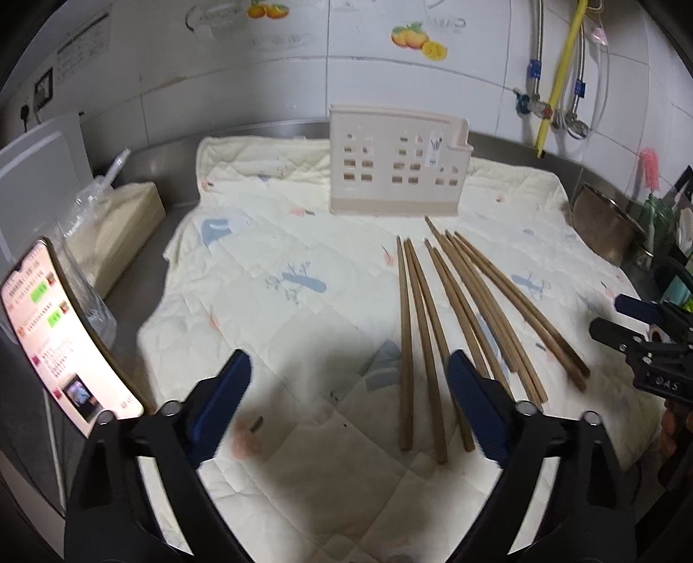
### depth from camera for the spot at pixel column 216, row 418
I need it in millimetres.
72 millimetres

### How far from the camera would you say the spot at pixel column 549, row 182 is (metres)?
0.444 metres

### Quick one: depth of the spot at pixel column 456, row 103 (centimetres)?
37.2 centimetres

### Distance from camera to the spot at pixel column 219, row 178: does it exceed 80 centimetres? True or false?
false

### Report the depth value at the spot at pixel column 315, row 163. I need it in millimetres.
380 millimetres

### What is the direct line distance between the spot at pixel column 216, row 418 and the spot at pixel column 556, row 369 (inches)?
10.1 inches

